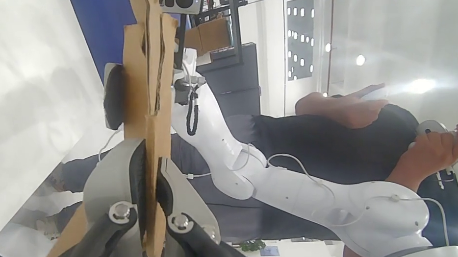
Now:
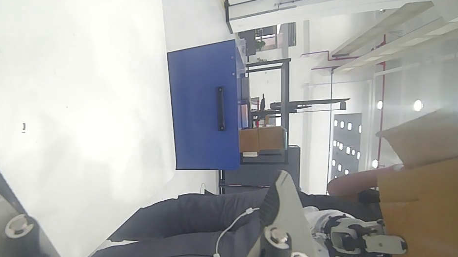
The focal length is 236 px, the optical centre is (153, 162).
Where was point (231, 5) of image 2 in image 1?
out of view
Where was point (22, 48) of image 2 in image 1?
out of view
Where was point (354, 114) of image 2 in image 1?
out of view
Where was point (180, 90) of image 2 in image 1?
out of view
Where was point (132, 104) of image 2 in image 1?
out of view
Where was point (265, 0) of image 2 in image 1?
out of view
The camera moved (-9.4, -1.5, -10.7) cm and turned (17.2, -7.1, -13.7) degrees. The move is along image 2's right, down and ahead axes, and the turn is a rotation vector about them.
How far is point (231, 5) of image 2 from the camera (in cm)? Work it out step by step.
In image 1: out of view, so can't triangulate
Estimated depth: about 539.1 cm
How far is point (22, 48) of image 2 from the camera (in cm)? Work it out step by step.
In image 1: out of view, so can't triangulate
Estimated depth: about 26.6 cm
